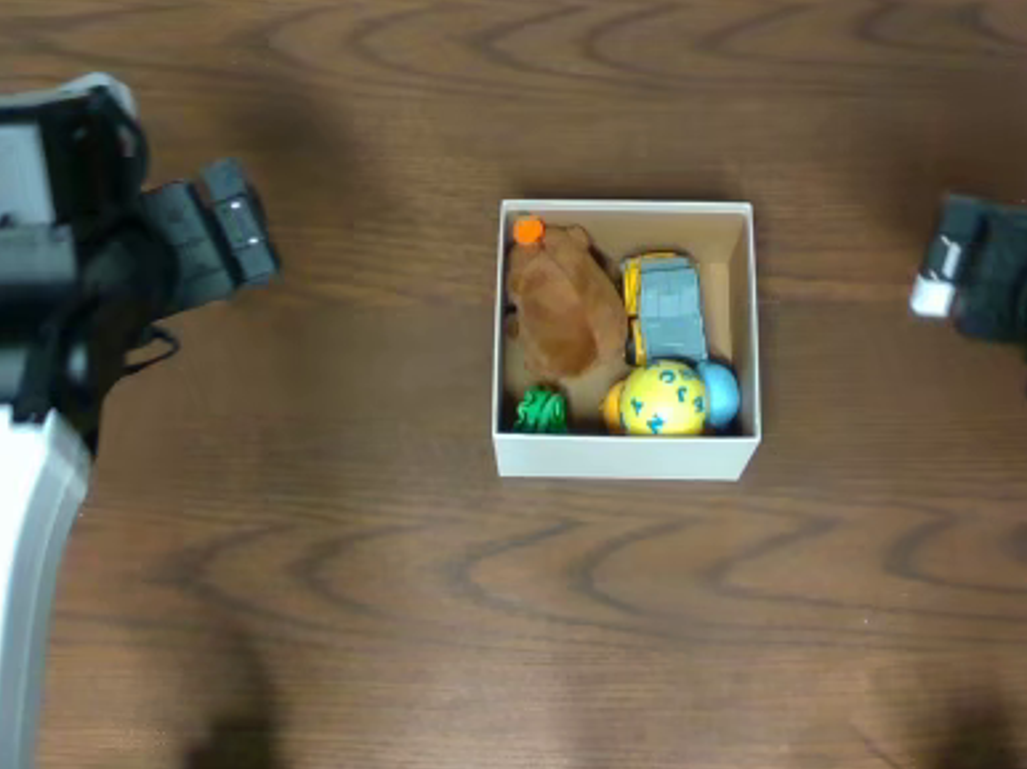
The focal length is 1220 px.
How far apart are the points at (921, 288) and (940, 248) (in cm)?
2.8
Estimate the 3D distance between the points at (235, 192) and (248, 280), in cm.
4.8
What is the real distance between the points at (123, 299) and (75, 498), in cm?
12.0
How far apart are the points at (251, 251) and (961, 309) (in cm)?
38.6
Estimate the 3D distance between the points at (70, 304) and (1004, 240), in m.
0.46
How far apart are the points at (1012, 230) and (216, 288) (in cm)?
41.7
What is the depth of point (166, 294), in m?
0.63
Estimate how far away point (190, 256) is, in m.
0.65
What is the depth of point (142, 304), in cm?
59.9
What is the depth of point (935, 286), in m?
0.67
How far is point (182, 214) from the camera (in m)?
0.64
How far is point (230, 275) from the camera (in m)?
0.65
